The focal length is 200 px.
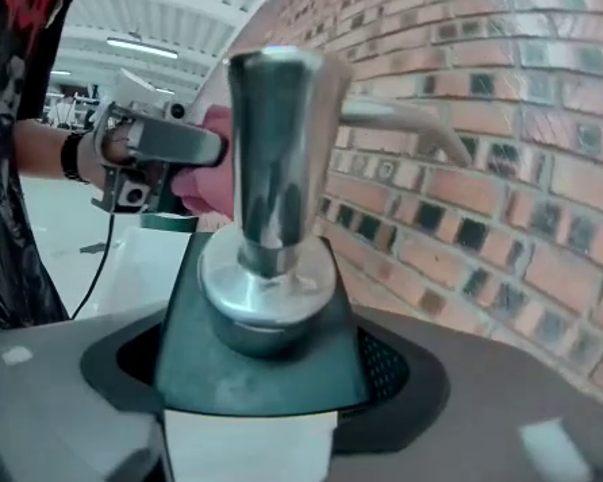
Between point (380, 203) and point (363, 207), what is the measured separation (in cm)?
4.2

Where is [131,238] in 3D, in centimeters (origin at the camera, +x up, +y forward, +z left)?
(-1.4, 59.8, 61.1)

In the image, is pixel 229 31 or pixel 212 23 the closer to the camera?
pixel 212 23

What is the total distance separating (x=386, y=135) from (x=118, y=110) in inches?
17.70

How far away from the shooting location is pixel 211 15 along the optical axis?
1.308 meters

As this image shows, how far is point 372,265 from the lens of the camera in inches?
16.50

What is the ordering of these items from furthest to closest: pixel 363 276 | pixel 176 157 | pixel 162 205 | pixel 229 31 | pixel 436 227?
pixel 229 31, pixel 363 276, pixel 436 227, pixel 162 205, pixel 176 157

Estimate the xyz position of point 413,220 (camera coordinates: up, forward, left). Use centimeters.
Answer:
(3.0, 35.3, -19.9)

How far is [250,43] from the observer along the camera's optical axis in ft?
3.462

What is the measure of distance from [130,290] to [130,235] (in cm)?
21.9

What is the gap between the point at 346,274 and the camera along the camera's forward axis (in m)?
0.471

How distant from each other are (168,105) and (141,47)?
378.8 cm

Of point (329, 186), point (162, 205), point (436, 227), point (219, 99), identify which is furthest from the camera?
point (219, 99)

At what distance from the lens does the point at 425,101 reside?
0.307m

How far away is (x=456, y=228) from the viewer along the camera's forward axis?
295 mm

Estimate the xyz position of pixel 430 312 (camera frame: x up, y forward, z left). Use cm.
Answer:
(-12.4, 32.5, -21.6)

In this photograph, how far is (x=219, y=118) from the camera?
13.3cm

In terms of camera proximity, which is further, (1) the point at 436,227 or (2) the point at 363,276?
(2) the point at 363,276

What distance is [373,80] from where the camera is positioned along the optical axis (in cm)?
38.3

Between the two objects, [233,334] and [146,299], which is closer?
[233,334]

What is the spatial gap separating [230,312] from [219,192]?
8.5 centimetres

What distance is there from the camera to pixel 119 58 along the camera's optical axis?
6.726ft

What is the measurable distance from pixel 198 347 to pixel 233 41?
282.4cm
